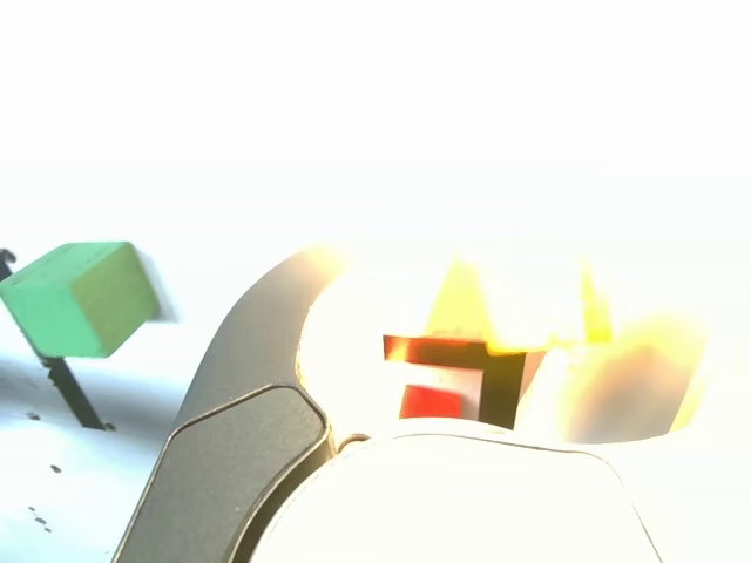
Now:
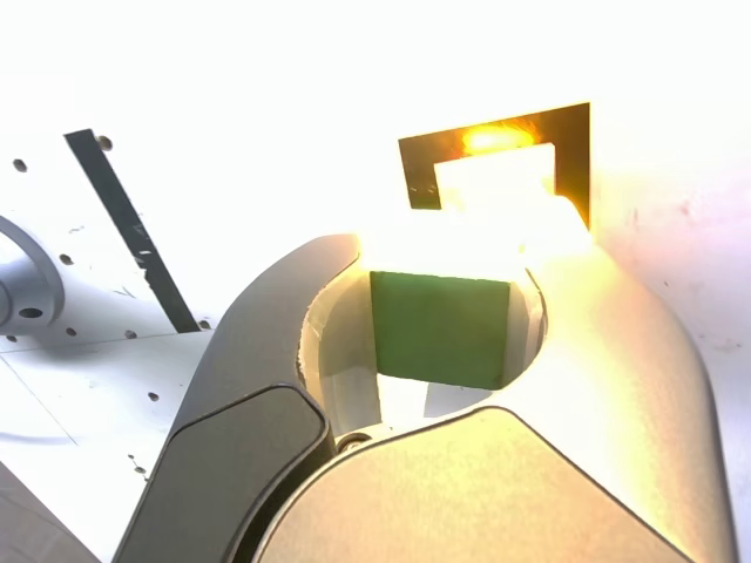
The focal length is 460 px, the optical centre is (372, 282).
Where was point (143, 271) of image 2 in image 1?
[48, 370]
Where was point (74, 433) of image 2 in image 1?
out of view
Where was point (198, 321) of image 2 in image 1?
[104, 423]
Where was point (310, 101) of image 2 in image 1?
[228, 274]
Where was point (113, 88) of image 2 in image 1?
[17, 210]
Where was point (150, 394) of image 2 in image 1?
[53, 467]
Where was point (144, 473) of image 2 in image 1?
[45, 524]
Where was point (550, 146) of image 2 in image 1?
[479, 372]
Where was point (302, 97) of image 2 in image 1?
[220, 269]
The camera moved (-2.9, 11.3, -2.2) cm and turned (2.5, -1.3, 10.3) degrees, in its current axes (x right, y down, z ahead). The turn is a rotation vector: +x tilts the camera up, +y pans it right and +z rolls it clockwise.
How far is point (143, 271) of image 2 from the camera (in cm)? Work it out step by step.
In image 1: (48, 370)
Lens distortion: small
Corrected for the turn = (48, 370) rotated by (-2.5, 1.3, -10.3) degrees = (82, 445)
Shift in y = 445 - 271 = 174 px
Pixels from centre = 445 - 282 = 163 px
Depth = (focal length · move down - pixels from centre · move ahead) / shift = (460 · 11.3 - 163 · (-2.2)) / 174 = (5198 - (-358.6)) / 174 = 5556.6 / 174 = 31.9 cm
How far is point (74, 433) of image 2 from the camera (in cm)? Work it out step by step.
In image 1: out of view, so can't triangulate
Depth ≈ 43.2 cm
